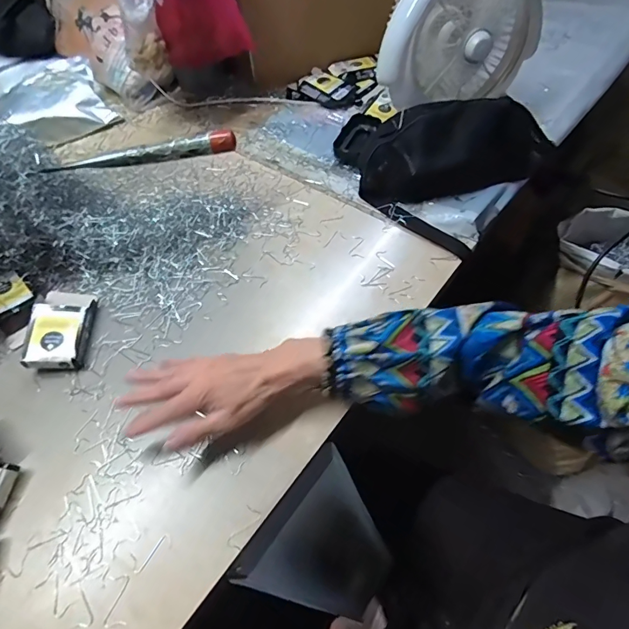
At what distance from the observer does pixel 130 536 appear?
1.214 feet

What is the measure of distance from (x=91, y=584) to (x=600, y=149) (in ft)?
4.229

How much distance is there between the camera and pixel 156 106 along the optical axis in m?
0.767

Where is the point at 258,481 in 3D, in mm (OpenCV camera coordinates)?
(-53, 158, 393)

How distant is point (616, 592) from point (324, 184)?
54.2 centimetres

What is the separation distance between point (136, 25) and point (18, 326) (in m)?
0.426

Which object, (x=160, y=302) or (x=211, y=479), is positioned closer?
(x=211, y=479)

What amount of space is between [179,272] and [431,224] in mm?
339

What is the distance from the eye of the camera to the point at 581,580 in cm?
32.9

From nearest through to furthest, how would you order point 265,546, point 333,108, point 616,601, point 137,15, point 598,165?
1. point 616,601
2. point 265,546
3. point 137,15
4. point 333,108
5. point 598,165

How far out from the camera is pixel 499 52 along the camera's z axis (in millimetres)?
686

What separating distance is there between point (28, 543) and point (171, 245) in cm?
35.2

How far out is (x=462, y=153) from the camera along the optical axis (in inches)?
22.33

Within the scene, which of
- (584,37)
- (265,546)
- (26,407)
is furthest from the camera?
(584,37)

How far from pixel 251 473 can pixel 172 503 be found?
7.5 centimetres

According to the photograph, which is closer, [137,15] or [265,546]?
[265,546]

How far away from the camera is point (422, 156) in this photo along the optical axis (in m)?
0.576

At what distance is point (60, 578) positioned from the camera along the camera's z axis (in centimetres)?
35.2

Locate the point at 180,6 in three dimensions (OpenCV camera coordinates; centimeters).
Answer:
(-19.3, -44.2, 59.9)

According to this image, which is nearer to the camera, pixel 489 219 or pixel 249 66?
pixel 489 219

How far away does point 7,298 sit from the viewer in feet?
1.610

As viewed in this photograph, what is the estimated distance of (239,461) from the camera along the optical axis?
0.404 metres

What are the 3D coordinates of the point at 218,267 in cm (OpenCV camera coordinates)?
(-12.5, -6.1, 54.3)
